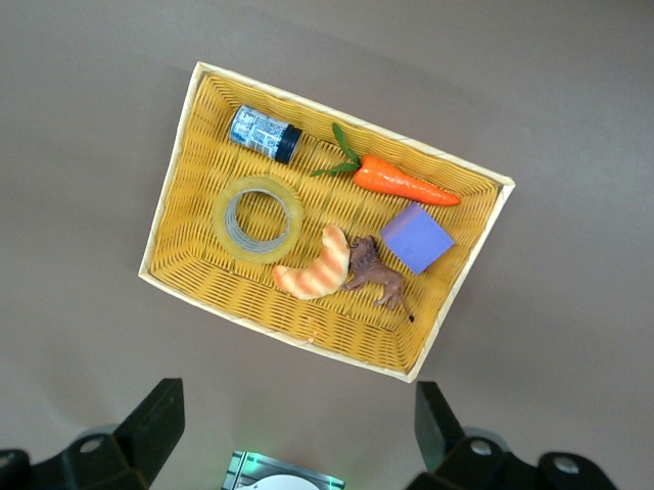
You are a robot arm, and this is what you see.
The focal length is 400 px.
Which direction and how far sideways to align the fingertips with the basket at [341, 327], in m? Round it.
right: 0.03 m
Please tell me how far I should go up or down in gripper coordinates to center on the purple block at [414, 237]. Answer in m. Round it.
up: 0.03 m
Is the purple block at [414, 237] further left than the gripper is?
no
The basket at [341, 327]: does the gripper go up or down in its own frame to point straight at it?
down
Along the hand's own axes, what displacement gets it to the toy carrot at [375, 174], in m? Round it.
right: 0.07 m, up: 0.11 m, forward: 0.34 m
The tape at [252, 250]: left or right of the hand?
left
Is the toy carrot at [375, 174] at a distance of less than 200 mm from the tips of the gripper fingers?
no
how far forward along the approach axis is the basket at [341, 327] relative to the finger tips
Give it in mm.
about 377 mm
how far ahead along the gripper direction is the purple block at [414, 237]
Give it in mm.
about 316 mm
